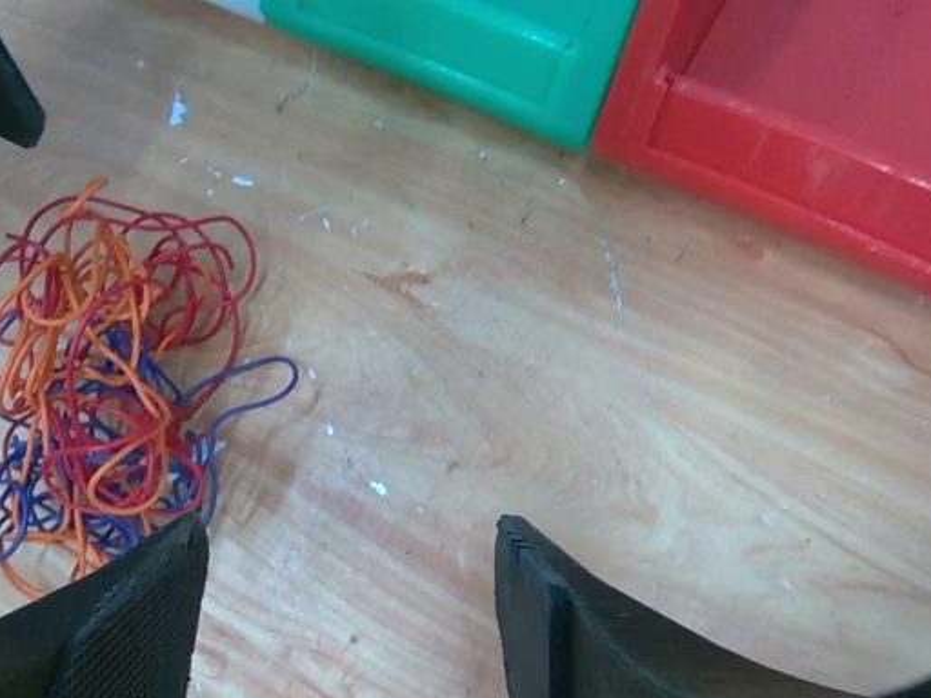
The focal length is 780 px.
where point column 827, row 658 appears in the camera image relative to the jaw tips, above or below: below
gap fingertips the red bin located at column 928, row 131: 9 inches
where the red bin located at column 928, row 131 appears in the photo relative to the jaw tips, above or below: above
